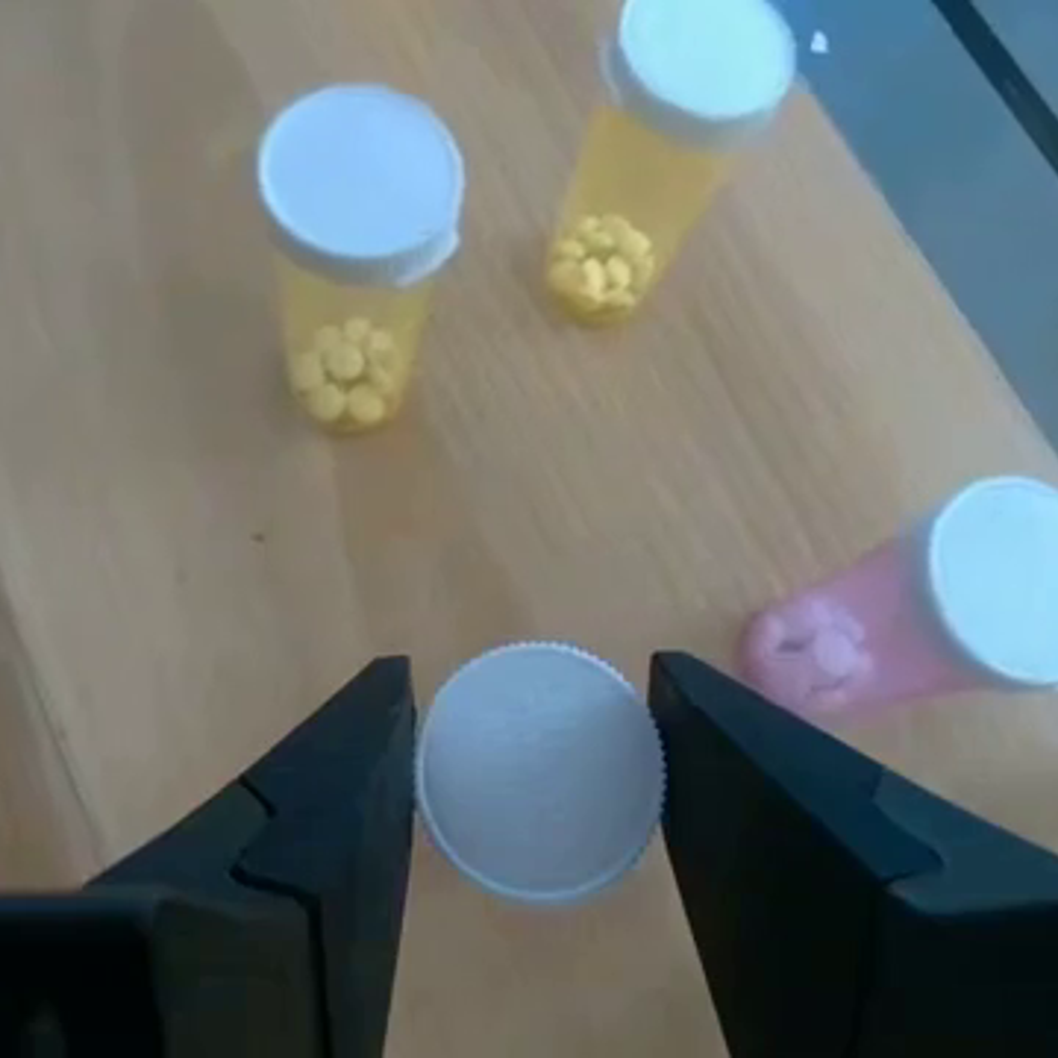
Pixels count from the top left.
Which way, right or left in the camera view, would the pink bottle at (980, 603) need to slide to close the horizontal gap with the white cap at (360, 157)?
left
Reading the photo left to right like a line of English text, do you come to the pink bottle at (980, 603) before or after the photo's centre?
after
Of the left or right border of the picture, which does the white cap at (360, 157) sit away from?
right
